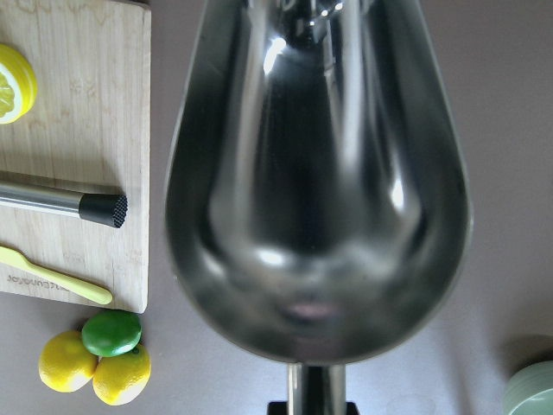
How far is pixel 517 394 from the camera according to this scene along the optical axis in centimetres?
48.4

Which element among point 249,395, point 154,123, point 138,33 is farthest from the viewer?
point 249,395

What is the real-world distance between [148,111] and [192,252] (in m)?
0.240

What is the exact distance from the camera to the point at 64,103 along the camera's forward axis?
34.2cm

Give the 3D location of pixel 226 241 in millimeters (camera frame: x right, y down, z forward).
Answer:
(-19, 14, 152)

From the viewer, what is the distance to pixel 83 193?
37.4 centimetres

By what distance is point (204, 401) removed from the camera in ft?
1.869

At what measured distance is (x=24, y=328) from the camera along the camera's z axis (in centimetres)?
50.9

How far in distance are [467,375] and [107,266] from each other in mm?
468

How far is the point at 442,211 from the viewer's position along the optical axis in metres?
0.162

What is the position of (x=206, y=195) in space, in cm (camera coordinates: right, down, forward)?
(-2.9, -0.4, 16.3)

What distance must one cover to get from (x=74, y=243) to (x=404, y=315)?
376 millimetres

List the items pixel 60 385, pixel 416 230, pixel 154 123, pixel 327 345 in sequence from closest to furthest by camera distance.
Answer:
1. pixel 327 345
2. pixel 416 230
3. pixel 154 123
4. pixel 60 385

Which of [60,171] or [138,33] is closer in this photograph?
[138,33]

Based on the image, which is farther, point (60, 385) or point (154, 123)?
point (60, 385)

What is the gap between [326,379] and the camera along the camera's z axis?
12.0cm

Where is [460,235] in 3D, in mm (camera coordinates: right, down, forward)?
(75, 12, 164)

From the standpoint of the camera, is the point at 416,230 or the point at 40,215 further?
the point at 40,215

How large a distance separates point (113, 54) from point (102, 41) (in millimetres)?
12

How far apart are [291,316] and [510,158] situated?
32.6 centimetres

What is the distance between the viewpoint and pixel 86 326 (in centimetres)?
45.4

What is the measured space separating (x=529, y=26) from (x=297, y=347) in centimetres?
32.7

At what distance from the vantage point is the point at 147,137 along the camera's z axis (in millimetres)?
363
